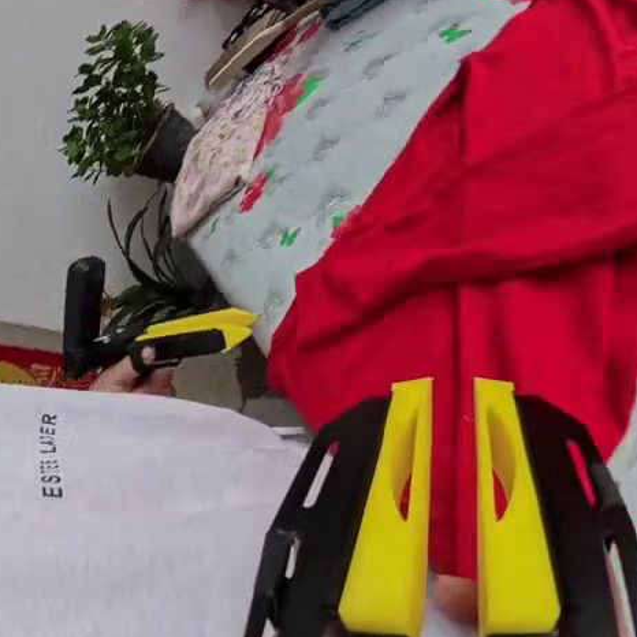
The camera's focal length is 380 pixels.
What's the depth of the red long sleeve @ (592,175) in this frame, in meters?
The distance from the camera to the red long sleeve @ (592,175) is 0.192 meters.
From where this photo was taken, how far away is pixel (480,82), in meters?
The camera is separated from pixel (480,82) by 0.285 meters.
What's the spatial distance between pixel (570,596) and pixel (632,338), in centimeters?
The distance separating pixel (570,596) and pixel (632,338) is roughly 17.4 centimeters.
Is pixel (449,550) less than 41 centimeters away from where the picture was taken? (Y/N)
Y.
